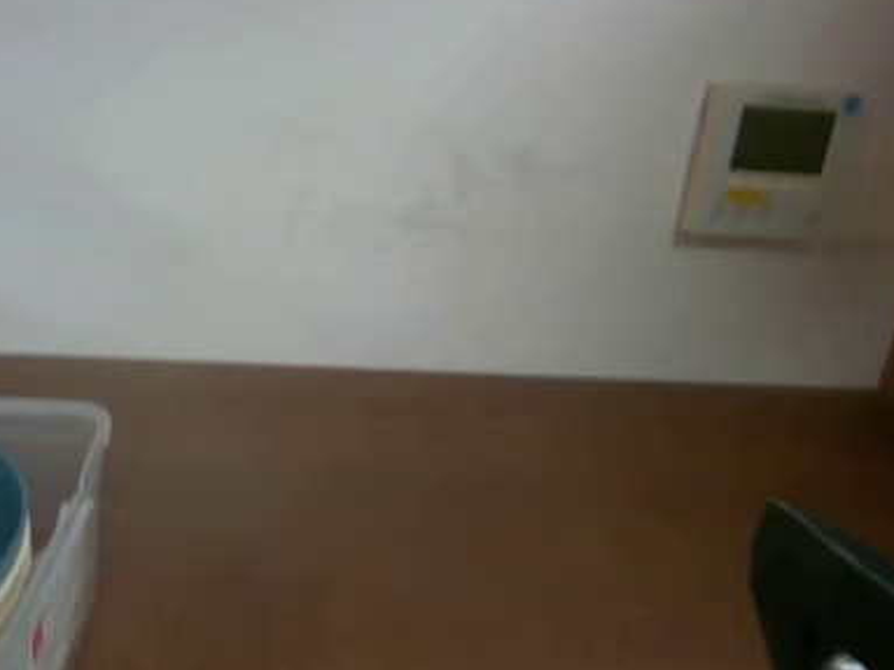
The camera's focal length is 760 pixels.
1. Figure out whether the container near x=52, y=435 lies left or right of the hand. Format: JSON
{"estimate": "left"}
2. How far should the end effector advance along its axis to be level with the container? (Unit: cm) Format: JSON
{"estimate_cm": 21.6}
